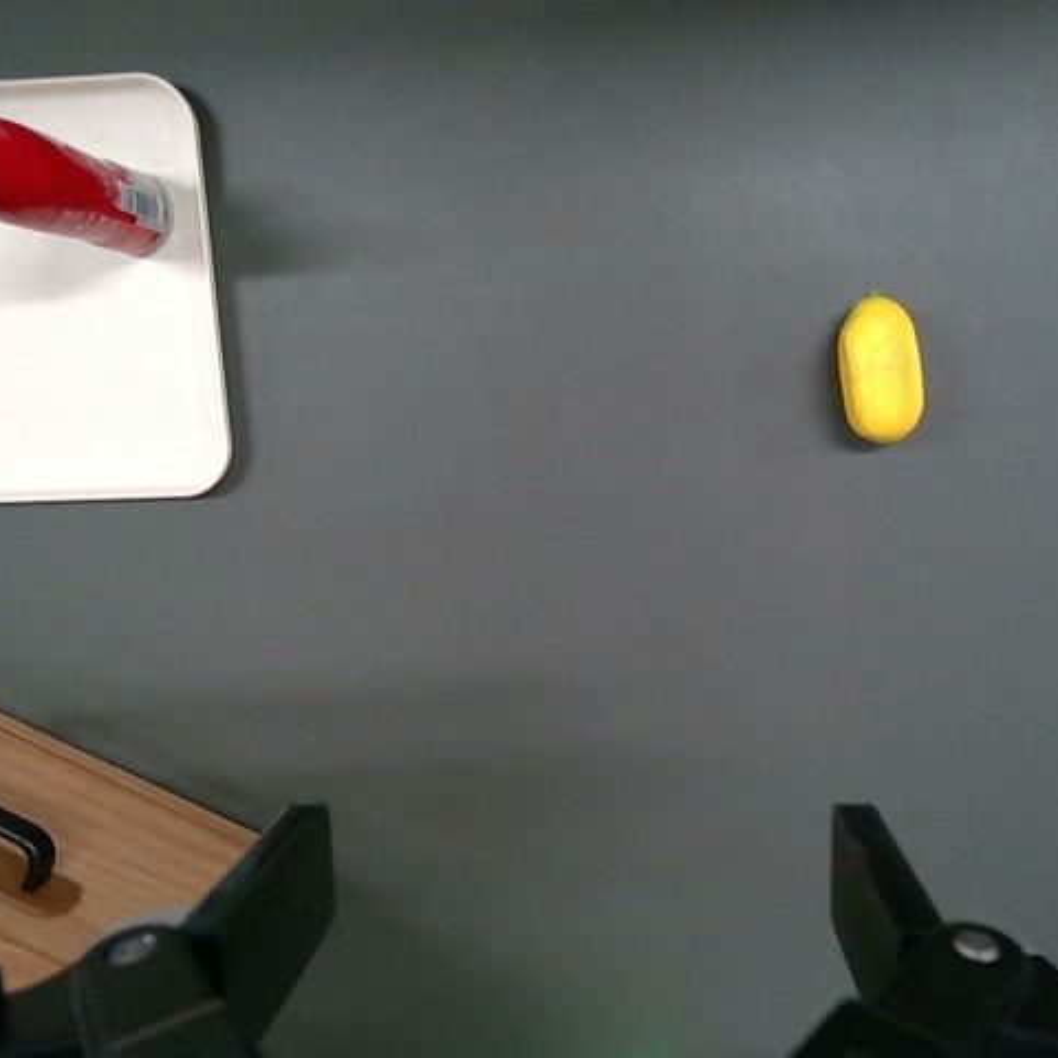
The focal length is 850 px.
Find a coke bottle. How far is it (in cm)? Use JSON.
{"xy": [29, 181], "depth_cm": 42.7}
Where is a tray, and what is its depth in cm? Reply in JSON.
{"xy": [65, 353], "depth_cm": 55.3}
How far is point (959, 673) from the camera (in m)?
0.568
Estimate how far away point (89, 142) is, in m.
0.533
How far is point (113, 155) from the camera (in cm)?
53.4
